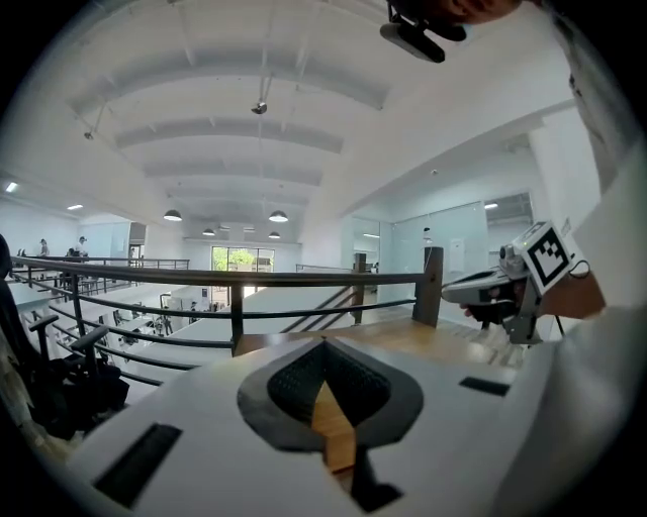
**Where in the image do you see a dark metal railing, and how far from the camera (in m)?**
(232, 276), 0.74 meters

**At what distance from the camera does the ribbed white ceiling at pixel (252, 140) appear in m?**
2.94

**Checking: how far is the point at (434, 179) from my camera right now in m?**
2.88

